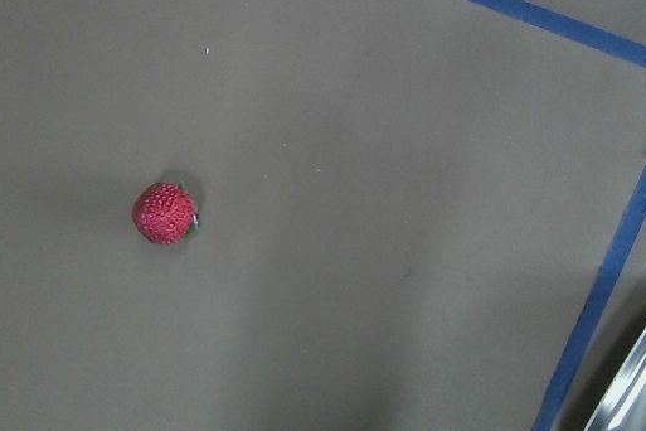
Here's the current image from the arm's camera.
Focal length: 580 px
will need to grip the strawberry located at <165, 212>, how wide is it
Around 0.030m
